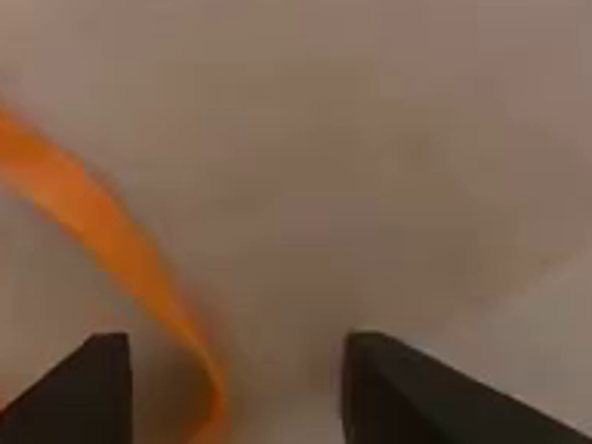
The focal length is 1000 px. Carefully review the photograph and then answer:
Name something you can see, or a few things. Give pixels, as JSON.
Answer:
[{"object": "orange band", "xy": [53, 183]}]

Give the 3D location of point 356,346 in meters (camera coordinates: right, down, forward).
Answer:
(0.006, 0.013, 0.105)

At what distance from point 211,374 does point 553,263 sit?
39 mm

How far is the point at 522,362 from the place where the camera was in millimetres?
114

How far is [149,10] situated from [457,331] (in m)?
0.05

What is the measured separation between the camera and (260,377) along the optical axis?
0.366 feet

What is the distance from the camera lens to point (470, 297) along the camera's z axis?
0.370ft

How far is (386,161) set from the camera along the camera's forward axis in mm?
111

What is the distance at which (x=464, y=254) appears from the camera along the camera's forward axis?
0.11 m

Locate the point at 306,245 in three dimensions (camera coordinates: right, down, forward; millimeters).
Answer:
(1, 3, 111)

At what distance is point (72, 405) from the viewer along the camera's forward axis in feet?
0.27

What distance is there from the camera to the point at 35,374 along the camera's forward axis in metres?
0.11

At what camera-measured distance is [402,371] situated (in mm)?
96
